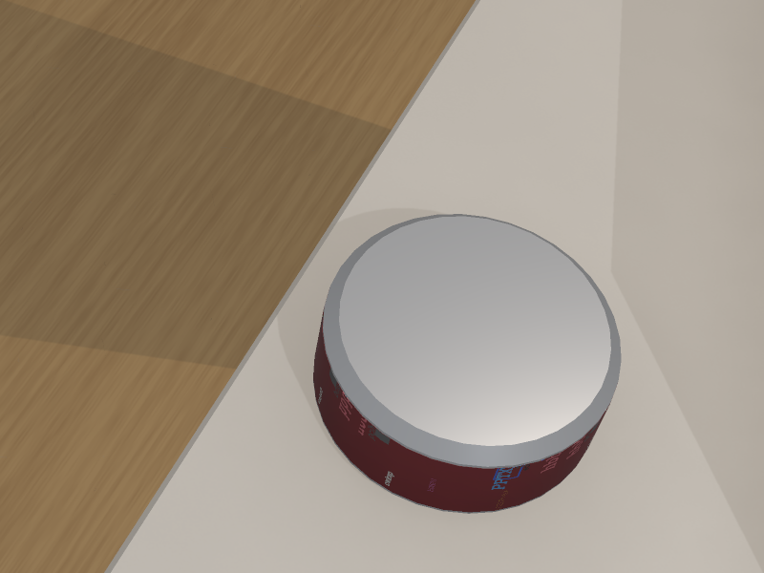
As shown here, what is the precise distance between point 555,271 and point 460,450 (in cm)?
6.7

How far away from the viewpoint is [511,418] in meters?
0.41

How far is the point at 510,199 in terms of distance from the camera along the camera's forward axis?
0.50m

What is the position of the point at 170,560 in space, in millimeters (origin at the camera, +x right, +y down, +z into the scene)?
(-57, 73, 410)

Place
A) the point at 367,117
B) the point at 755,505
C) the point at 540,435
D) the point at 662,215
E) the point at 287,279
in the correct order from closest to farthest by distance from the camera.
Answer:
the point at 540,435 < the point at 755,505 < the point at 662,215 < the point at 287,279 < the point at 367,117

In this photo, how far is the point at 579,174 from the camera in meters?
0.51

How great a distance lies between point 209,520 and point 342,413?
47 mm

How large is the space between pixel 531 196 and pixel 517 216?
10 mm

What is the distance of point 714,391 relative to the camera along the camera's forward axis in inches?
18.37

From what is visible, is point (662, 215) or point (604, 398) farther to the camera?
point (662, 215)

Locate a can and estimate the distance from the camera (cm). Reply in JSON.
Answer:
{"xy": [464, 362], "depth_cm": 41.7}

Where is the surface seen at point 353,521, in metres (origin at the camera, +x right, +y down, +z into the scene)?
(-0.008, 0.065, 0.424)

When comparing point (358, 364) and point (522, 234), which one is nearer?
point (358, 364)

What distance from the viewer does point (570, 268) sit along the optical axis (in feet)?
1.45

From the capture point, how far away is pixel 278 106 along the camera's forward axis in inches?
63.46

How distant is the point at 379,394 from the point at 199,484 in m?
0.06

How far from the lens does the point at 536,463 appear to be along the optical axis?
0.41 meters

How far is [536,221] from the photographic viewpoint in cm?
49.6
